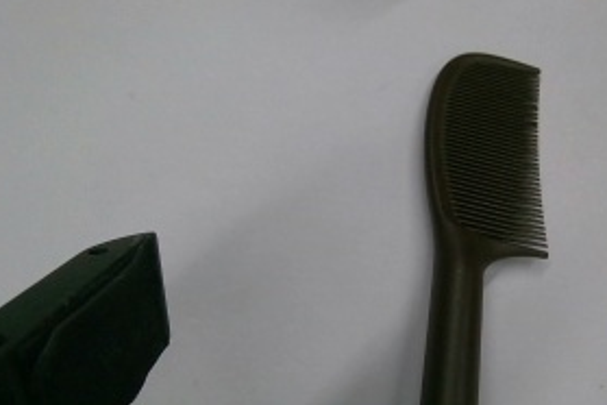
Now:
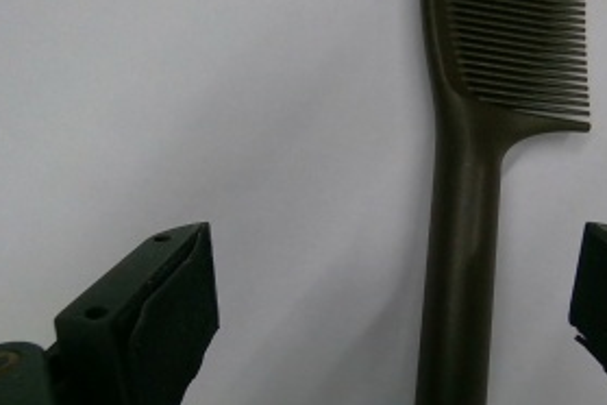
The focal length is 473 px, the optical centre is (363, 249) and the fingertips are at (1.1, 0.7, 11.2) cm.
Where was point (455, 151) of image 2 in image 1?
[449, 261]
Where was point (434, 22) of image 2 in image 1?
[433, 174]
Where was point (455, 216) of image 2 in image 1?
[449, 309]
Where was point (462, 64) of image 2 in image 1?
[454, 203]
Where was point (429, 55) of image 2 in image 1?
[430, 197]
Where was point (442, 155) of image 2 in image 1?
[439, 266]
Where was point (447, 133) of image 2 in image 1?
[442, 249]
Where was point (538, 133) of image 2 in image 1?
[510, 256]
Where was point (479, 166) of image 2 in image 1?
[468, 272]
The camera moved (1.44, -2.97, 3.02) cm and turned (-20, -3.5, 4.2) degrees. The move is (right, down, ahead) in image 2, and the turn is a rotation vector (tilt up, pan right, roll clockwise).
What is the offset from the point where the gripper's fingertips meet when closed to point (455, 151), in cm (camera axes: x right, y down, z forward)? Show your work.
Match in image 1: (449, 261)
Lens distortion: small
With the camera's turn undone = (449, 261) rotated by (20, 3.5, -4.2) degrees = (480, 81)
Disparity in y = 81 - 151 = -70 px
Pixels from centre = 81 - 249 = -168 px
Depth = (focal length × move down - pixels from centre × move ahead) / disparity = (473 × (-2.97) - (-168) × 3.02) / (-70) = (-1404.81 - (-507.36)) / (-70) = -897.45 / (-70) = 12.8 cm
Right of the camera = (x - centre x) × depth / focal length = (455 - 363) × 12.8 / 473 = 2.5 cm
Down from the camera = (y - centre y) × depth / focal length = (151 - 249) × 12.8 / 473 = -2.7 cm
Offset = (right, down, depth) - fingertips = (2.5, -2.7, 12.8) - (1.1, 0.7, 11.2) = (1.4, -3.4, 1.6) cm
If I closed now, would that point be between the fingertips? no
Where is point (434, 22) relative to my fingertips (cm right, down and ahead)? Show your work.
Match in image 1: (433, 174)
Lens distortion: small
With the camera's turn undone = (433, 174) rotated by (20, 3.5, -4.2) degrees = (461, -23)
Disparity in y = -23 - 22 = -45 px
Pixels from centre = -23 - 249 = -272 px
Depth = (focal length × move down - pixels from centre × move ahead) / disparity = (473 × (-2.97) - (-272) × 3.02) / (-45) = (-1404.81 - (-821.44)) / (-45) = -583.37 / (-45) = 13.0 cm
Right of the camera = (x - centre x) × depth / focal length = (434 - 363) × 13.0 / 473 = 2.0 cm
Down from the camera = (y - centre y) × depth / focal length = (22 - 249) × 13.0 / 473 = -6.2 cm
Offset = (right, down, depth) - fingertips = (2.0, -6.2, 13.0) - (1.1, 0.7, 11.2) = (0.9, -6.9, 1.8) cm
If I closed now, would that point be between the fingertips? no
